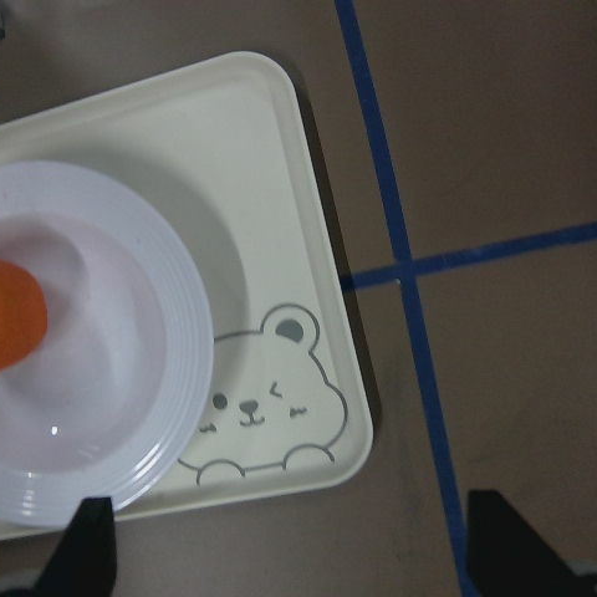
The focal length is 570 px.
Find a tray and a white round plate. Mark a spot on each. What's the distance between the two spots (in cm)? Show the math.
Tray: at (204, 137), depth ≈ 35.5 cm
White round plate: at (93, 416), depth ≈ 37.4 cm
Difference in the image plane ≈ 19.1 cm
Depth difference = 37.4 − 35.5 = 1.9 cm
Distance = √(difference in the image plane² + depth difference²) = √(19.1² + 1.9²) = 19.2 cm
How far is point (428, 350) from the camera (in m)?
0.337
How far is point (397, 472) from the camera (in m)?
0.342
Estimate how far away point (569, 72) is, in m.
0.319
